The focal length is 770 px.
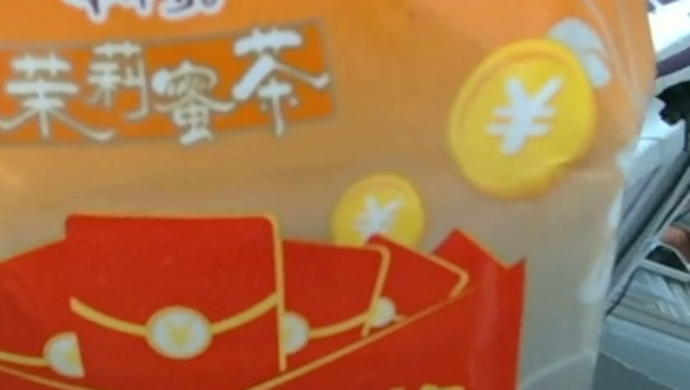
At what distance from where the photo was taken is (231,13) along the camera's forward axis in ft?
0.185

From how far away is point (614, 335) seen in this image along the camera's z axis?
2.938 ft

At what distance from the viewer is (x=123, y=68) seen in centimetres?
5.7

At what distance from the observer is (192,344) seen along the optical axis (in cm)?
6.0

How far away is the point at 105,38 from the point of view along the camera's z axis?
0.056 metres

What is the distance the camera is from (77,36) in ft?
0.185

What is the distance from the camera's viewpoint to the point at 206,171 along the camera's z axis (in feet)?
0.191
